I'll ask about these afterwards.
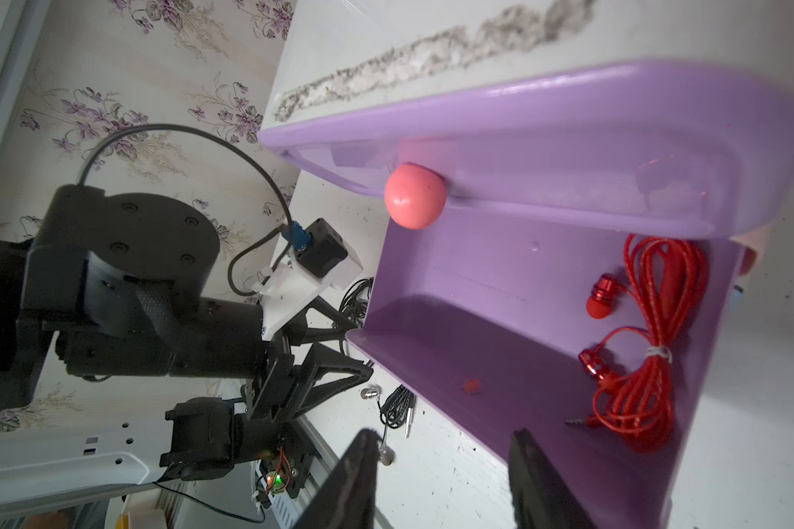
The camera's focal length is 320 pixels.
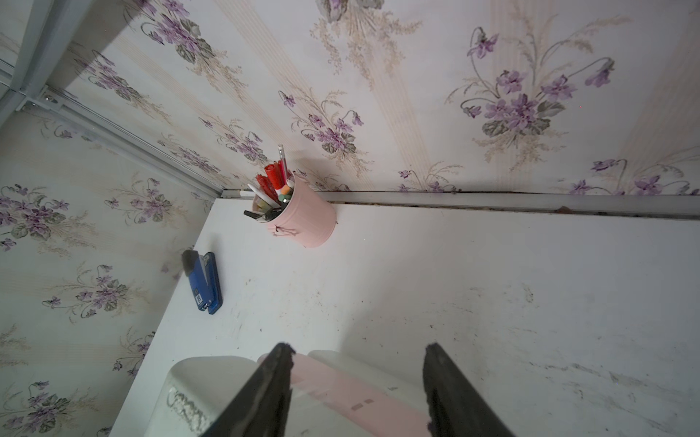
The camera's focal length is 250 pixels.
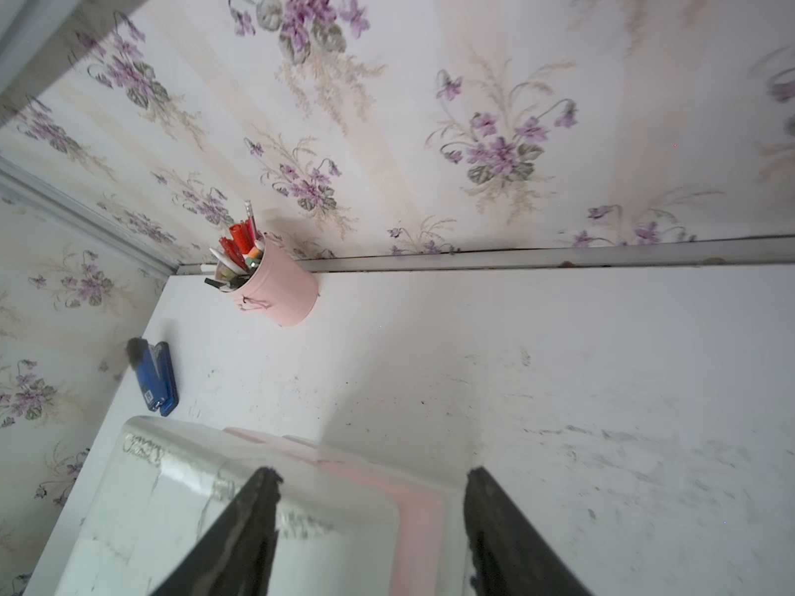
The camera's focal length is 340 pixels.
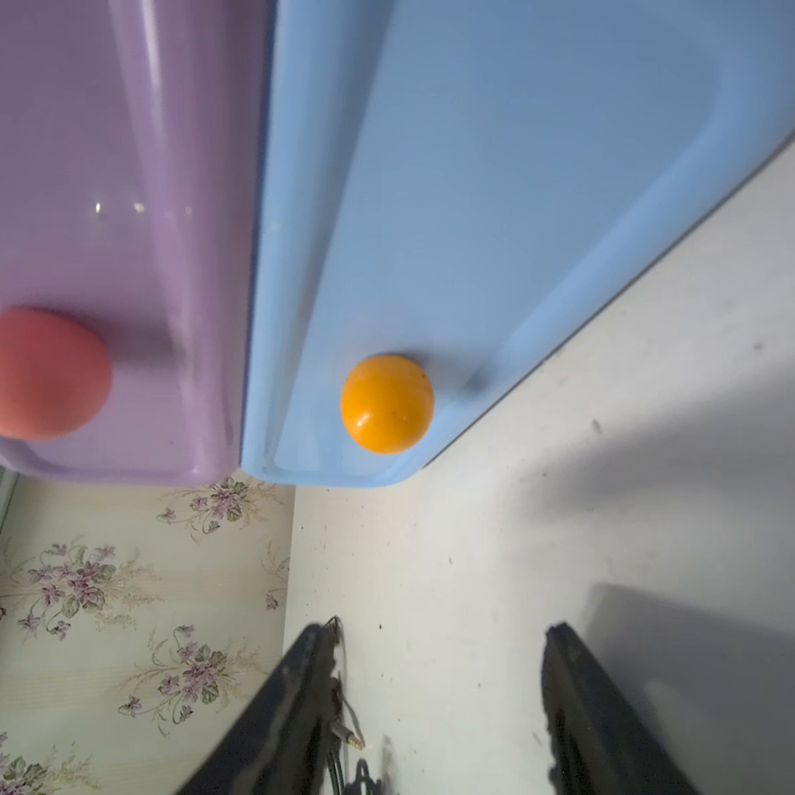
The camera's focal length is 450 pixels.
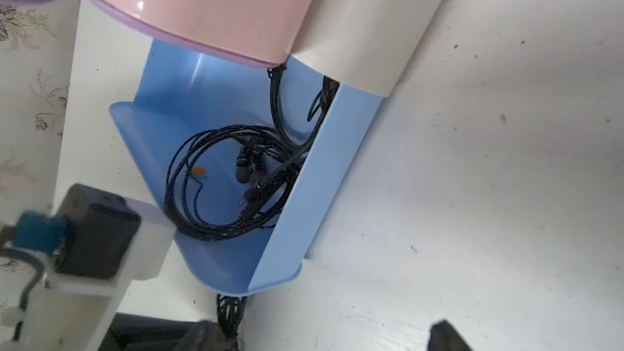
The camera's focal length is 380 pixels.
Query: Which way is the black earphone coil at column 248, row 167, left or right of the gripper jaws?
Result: Left, that's it.
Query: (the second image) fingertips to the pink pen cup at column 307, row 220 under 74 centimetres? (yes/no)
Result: yes
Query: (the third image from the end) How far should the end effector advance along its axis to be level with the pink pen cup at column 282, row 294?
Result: 35.3 centimetres along the approach axis.
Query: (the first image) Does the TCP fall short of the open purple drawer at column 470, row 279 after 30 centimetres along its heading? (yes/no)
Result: no
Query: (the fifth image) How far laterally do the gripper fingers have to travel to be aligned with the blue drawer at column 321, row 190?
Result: Around 0.2 centimetres right.
